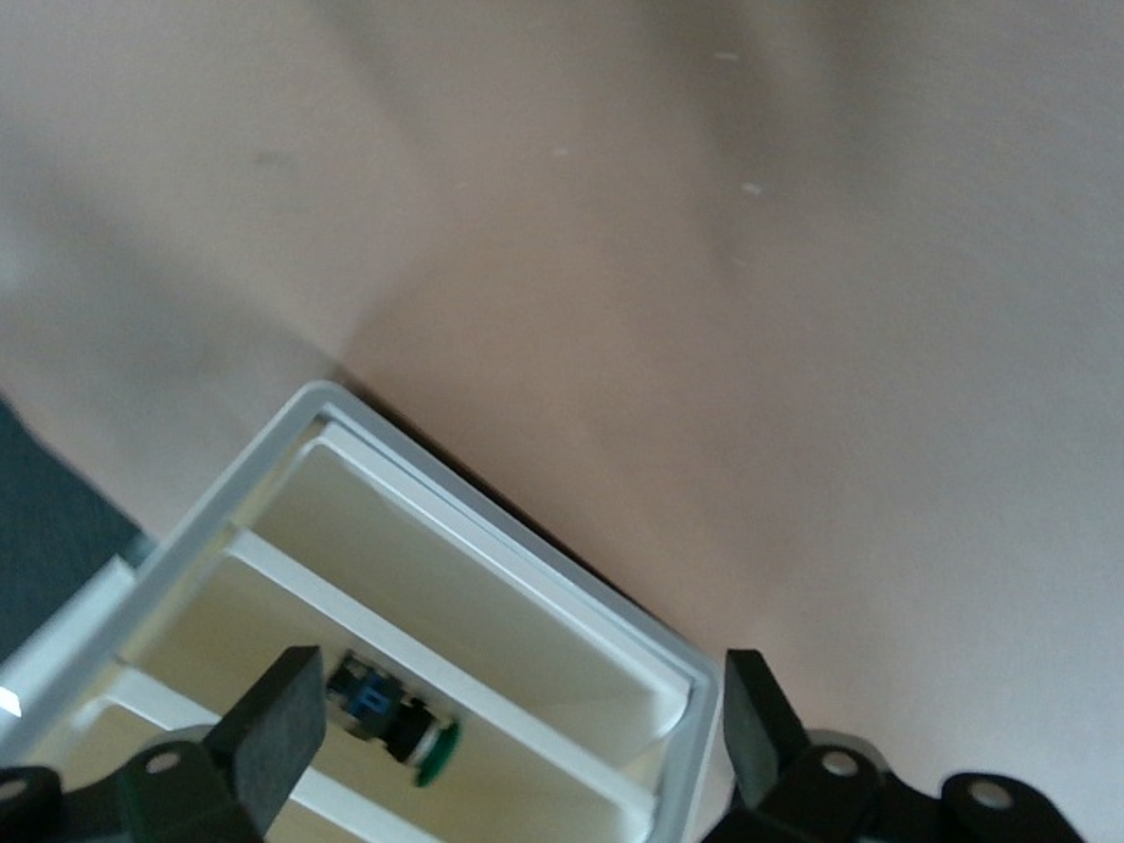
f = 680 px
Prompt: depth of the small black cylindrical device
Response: around 0.354 meters

